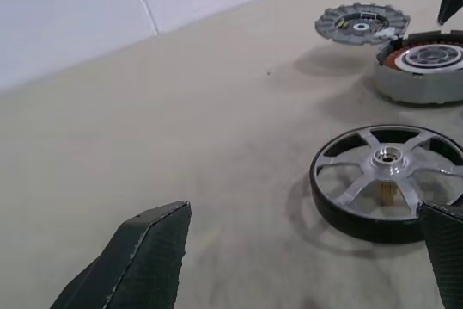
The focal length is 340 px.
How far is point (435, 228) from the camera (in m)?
0.092
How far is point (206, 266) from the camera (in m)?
0.187
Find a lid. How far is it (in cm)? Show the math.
Location: (357, 25)
Opposite edges: (315, 24), (408, 24)
Size in pixels = 408 − 315 = 93 px
Actual size ≈ 8.9 cm
Distance = focal length × actual size ÷ size in pixels = 340 × 8.9 ÷ 93 = 32.5 cm
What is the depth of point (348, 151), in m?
0.201
